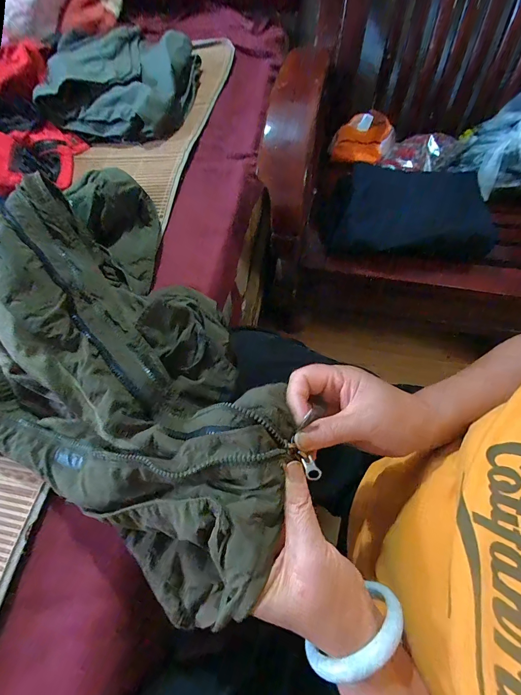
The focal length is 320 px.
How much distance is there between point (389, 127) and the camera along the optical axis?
73.3 cm

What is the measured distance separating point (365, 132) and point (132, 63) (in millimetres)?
518

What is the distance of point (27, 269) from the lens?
0.320 m

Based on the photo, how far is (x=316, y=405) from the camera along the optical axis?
282 mm

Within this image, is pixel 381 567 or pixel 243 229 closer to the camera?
pixel 381 567

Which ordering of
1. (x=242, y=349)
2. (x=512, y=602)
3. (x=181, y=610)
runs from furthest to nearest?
(x=242, y=349)
(x=181, y=610)
(x=512, y=602)

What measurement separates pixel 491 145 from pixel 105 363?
2.622ft

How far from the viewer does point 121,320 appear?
0.350 metres

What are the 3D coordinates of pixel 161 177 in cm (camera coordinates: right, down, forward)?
(-16.4, -28.1, 52.9)

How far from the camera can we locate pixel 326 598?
203mm

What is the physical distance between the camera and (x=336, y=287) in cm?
65.9

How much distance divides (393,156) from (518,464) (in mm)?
747

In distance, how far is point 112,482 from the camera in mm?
250

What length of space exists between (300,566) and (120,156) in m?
0.656

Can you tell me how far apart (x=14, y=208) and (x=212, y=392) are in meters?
0.290

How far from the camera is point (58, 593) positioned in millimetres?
286

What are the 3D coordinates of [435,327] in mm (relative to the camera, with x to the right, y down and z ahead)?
(403, -45, 737)

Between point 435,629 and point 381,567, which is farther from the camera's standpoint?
point 381,567

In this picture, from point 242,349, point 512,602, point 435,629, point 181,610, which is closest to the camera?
point 512,602

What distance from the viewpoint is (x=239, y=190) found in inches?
21.95

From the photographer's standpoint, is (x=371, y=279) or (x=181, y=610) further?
(x=371, y=279)

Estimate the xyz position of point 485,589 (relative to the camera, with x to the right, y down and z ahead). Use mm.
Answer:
(133, 143, 190)

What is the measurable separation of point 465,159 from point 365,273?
0.335m
